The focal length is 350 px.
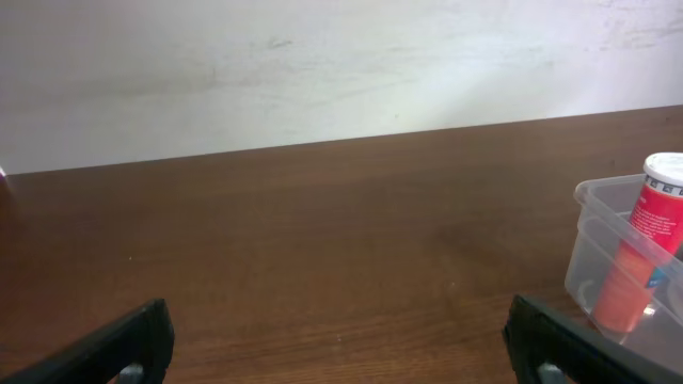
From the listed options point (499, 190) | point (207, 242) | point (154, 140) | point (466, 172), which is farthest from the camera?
point (154, 140)

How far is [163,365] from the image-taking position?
0.299 feet

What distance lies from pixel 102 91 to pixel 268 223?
1.303 ft

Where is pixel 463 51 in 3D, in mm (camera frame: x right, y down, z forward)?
(201, -235, 574)

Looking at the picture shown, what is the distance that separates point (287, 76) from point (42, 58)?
1.263 ft

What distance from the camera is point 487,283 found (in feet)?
1.029

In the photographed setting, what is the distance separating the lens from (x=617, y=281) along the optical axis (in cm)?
24.4

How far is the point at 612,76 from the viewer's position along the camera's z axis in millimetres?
608

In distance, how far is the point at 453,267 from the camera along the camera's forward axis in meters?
0.335

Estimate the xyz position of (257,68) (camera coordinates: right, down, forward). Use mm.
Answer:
(-140, -204, 568)

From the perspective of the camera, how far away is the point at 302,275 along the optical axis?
0.346 metres

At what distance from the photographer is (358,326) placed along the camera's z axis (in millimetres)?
288

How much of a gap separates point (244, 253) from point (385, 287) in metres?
0.162

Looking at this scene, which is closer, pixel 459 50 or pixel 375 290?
pixel 375 290

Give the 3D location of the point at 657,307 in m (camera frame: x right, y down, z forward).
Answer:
(0.200, 0.073, 0.217)

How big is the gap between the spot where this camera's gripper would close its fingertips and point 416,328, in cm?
21.1

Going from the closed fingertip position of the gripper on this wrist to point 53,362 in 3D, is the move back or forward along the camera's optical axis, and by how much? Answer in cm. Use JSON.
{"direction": "back", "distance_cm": 3.3}

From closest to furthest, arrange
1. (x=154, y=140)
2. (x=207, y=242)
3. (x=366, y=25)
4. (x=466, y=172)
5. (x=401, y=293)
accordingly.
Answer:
(x=401, y=293) < (x=207, y=242) < (x=466, y=172) < (x=366, y=25) < (x=154, y=140)

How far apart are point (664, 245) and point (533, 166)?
0.285m

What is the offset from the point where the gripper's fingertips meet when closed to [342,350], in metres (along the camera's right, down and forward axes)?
(0.000, 0.090, 0.176)

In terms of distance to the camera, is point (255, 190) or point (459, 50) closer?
point (255, 190)

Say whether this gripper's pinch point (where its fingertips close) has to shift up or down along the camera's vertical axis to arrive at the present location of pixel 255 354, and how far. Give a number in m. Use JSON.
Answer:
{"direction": "down", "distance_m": 0.095}

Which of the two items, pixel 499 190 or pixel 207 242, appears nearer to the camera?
pixel 207 242

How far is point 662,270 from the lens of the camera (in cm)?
20.2

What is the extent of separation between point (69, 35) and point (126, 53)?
3.22 inches

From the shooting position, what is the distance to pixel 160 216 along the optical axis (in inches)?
18.30

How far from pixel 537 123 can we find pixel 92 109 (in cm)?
77.6
